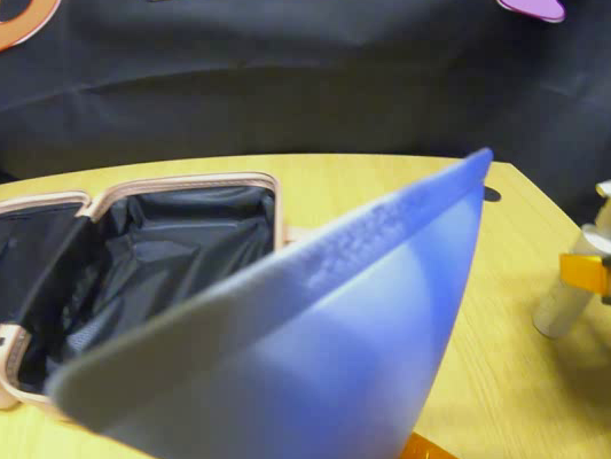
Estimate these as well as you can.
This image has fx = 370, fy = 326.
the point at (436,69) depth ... 524mm
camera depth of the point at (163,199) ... 404mm
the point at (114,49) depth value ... 467mm
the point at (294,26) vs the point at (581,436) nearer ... The point at (581,436)
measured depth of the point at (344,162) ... 608mm
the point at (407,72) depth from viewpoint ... 530mm
